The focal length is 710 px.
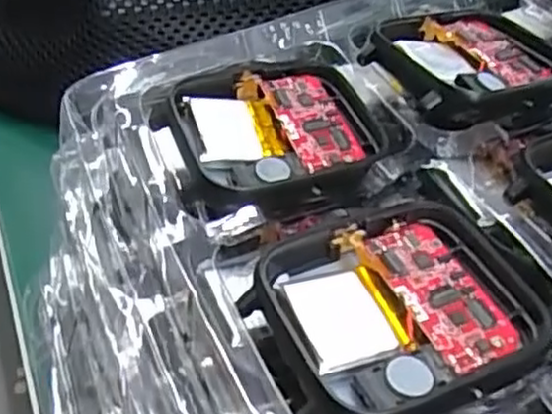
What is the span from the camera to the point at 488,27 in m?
0.183

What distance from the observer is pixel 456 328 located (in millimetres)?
124

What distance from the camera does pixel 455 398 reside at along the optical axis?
114 millimetres

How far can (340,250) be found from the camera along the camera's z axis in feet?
0.446

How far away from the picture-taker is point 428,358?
117 millimetres

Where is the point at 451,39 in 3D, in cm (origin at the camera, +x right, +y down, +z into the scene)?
(4.4, -4.2, 17.5)

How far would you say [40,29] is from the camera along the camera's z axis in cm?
28.4

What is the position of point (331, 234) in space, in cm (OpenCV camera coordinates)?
(1.0, 0.5, 13.4)

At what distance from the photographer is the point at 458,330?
12.4 centimetres

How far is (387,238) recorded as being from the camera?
0.137 meters

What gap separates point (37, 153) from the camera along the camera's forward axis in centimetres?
29.0
